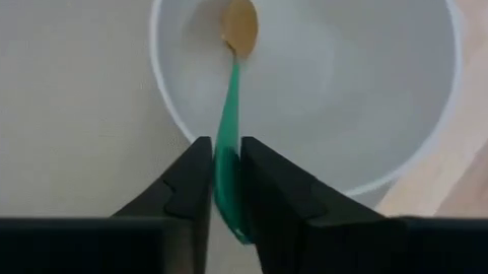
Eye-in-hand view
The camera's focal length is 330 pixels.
### What planar nudge makes the fingers point straight at the bowl at (399, 63)? No need to be exact.
The move is 4 inches right and 0 inches up.

### I'd like the distance from the camera to the bowl at (399, 63). No need to be exact.
7 inches, roughly.

